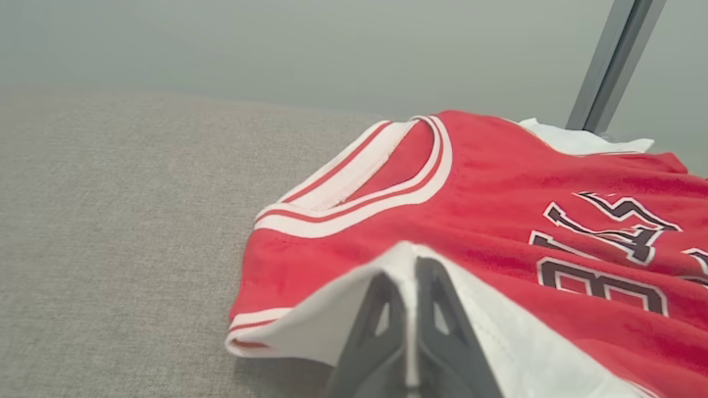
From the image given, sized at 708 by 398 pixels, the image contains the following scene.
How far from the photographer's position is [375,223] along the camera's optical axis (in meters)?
0.239

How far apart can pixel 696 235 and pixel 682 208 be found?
0.113 ft

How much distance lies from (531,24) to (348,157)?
0.435 m

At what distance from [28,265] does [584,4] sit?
2.042ft

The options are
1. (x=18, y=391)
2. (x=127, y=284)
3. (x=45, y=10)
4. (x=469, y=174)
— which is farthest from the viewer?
(x=45, y=10)

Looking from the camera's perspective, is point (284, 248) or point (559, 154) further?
point (559, 154)

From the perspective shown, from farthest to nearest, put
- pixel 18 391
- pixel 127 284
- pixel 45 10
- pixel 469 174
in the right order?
pixel 45 10 → pixel 469 174 → pixel 127 284 → pixel 18 391

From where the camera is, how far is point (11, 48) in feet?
2.053

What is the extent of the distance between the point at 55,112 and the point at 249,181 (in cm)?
17.3

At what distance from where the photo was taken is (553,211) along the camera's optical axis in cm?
26.5

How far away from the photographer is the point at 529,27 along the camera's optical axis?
60.2cm

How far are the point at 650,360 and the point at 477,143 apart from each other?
169mm

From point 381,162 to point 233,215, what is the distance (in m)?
0.087

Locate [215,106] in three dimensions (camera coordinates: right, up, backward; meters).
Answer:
(-0.108, 0.072, -0.398)

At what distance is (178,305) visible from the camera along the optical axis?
0.217m

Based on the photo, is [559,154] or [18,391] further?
[559,154]

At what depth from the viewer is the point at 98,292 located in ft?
0.729

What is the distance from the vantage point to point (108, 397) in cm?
18.3

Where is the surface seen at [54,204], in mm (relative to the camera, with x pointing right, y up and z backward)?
(-155, -3, -272)

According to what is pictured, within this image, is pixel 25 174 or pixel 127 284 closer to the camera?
pixel 127 284

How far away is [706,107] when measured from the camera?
663 millimetres

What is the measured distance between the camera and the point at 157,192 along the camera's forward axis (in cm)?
28.3

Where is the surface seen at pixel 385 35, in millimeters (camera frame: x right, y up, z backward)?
(40, 205, -612)
